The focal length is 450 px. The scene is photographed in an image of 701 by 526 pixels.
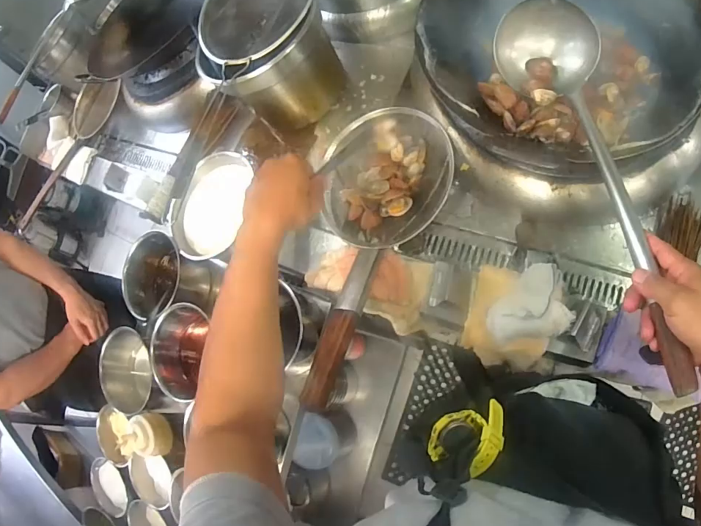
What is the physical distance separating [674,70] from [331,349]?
1.984ft

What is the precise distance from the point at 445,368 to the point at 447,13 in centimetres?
107.1

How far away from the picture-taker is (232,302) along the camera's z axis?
42.2cm

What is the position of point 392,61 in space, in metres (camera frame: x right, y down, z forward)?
(0.068, -0.394, 0.820)

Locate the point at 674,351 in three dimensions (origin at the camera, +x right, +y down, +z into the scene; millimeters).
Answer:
(297, 91, 336)

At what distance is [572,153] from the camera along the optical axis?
511 mm

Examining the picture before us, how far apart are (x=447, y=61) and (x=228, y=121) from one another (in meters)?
0.523

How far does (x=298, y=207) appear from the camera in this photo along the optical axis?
18.17 inches

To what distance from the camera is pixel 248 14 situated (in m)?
0.703

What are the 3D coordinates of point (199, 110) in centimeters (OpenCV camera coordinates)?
(-36.6, -33.7, 96.0)

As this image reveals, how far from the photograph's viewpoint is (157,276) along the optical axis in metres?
0.845

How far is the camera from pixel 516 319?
0.522 metres

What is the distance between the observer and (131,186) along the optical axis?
3.249 ft

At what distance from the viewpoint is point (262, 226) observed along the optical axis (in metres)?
0.439

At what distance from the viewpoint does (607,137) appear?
0.486 m
